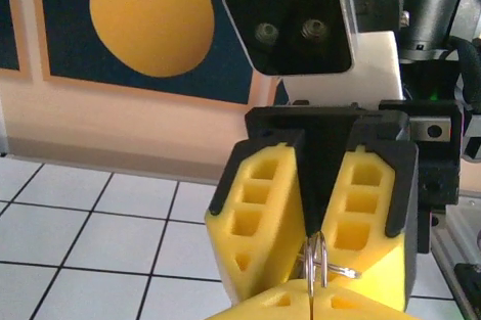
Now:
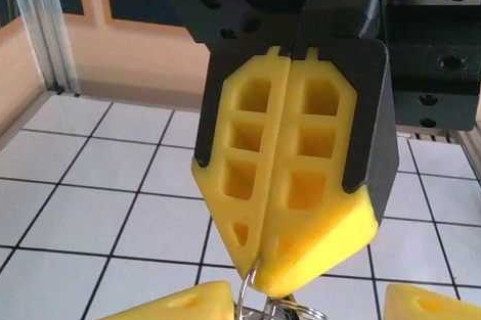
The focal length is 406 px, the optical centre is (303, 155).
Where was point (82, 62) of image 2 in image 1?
[13, 120]
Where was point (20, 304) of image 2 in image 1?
out of view
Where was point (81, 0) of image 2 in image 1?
[17, 55]
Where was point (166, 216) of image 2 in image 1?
[91, 295]
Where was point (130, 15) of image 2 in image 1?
[71, 73]
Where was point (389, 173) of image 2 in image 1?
moved
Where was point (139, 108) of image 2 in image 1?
[74, 171]
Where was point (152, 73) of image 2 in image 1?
[93, 132]
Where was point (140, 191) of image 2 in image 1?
[64, 266]
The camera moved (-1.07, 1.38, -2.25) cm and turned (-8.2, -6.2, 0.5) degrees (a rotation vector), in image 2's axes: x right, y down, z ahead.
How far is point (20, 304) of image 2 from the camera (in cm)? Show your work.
Match in image 1: out of view, so can't triangulate
Estimated depth: about 39.3 cm
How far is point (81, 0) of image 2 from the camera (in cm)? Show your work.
Match in image 1: (17, 55)
Lens distortion: small
With the camera's turn undone = (17, 55) rotated by (8.2, 6.2, -0.5) degrees = (66, 2)
Shift in x = 66 - 81 = -15 px
Pixels from centre = 66 - 303 = -237 px
Depth = (focal length * move right - pixels from centre * move ahead) / shift = (406 * (-1.07) - (-237) * (-2.25)) / (-15) = (-434.42 - 533.25) / (-15) = -967.67 / (-15) = 64.5 cm
